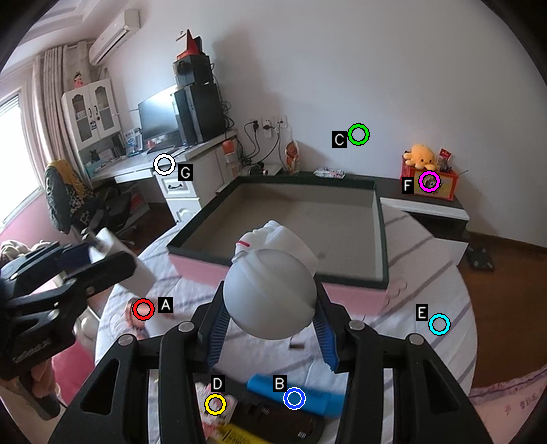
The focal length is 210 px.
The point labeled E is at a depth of 6.4 in.
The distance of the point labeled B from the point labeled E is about 7.0 in.
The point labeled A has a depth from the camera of 8.1 in.
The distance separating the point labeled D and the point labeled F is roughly 48.7 in.
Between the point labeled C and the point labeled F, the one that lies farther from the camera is the point labeled C.
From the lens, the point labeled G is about 40.2 in away.
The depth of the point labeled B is 5.4 in.
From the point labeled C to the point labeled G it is 44.5 in.
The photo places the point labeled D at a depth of 4.8 in.
